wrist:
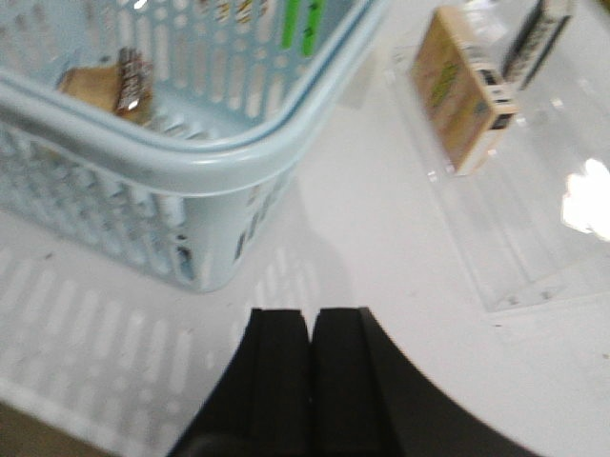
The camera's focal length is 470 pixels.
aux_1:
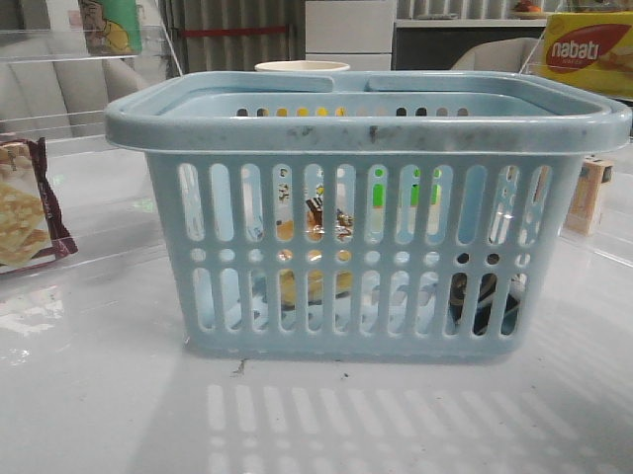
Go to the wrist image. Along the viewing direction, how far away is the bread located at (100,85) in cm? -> Looks like 39.4 cm.
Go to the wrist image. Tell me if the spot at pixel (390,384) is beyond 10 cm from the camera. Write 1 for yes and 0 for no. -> 0
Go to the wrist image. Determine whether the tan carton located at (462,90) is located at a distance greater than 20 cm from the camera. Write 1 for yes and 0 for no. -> 1
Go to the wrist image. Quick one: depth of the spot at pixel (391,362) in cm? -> About 8.8 cm from the camera.
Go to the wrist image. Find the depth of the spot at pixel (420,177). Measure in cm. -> Roughly 46.3 cm from the viewpoint.
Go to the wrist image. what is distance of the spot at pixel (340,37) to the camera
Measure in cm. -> Approximately 26.1 cm.
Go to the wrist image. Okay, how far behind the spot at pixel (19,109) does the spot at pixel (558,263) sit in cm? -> The spot at pixel (558,263) is farther by 22.6 cm.
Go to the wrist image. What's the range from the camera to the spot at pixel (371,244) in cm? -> It's 40.9 cm away.
